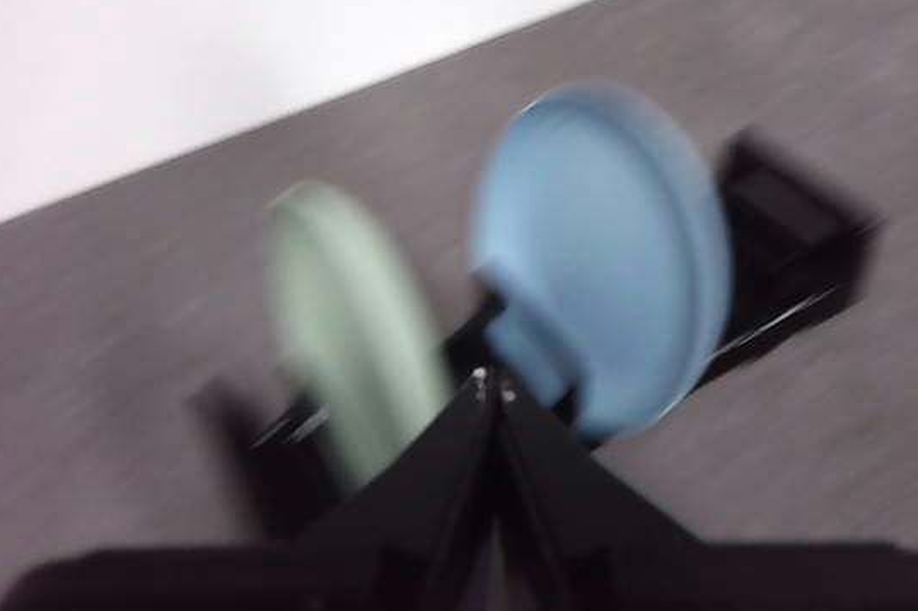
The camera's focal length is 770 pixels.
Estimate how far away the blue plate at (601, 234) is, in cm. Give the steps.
Actual size ≈ 20.4 cm
Edge pixels: (567, 86), (636, 427)
Size in pixels = √((636 − 567)² + (427 − 86)²) = 348 px
Distance from the camera = focal length × actual size ÷ size in pixels = 770 × 20.4 ÷ 348 = 45.1 cm
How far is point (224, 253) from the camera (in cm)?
63.8
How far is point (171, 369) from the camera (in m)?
0.556
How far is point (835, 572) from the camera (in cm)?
5.5
